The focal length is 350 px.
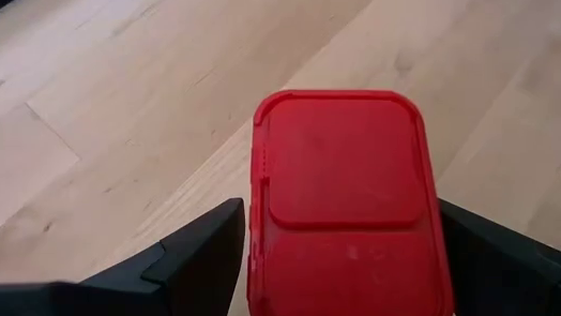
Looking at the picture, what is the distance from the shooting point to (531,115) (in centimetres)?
18.1

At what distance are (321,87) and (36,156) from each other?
0.147 meters

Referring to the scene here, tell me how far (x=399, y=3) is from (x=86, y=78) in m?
0.188

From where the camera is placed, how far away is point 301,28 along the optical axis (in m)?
0.204

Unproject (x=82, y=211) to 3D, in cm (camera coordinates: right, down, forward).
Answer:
(-9.1, 2.5, 16.5)

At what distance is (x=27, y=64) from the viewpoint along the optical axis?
0.639ft

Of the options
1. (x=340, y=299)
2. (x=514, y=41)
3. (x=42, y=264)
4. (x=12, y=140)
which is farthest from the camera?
(x=514, y=41)

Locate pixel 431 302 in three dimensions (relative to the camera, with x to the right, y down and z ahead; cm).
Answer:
(3.3, 3.2, 7.4)

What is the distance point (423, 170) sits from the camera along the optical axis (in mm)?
85

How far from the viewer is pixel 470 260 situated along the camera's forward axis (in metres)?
0.079

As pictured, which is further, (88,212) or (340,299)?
(88,212)

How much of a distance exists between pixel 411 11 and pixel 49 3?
8.56 inches

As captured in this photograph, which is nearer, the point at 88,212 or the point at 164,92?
the point at 88,212

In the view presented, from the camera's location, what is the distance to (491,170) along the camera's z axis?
170mm

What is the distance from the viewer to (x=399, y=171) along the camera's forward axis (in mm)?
84

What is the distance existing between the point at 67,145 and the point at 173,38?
80mm

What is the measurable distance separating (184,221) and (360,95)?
0.106 m

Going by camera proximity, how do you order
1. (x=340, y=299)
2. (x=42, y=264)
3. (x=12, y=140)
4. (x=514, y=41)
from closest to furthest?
1. (x=340, y=299)
2. (x=42, y=264)
3. (x=12, y=140)
4. (x=514, y=41)

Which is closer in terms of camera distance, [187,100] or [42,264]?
[42,264]

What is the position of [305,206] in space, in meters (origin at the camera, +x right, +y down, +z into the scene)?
(0.006, 0.011, 0.081)

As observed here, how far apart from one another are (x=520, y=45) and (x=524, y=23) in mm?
19

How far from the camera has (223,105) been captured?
185 mm

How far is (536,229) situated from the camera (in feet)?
0.520
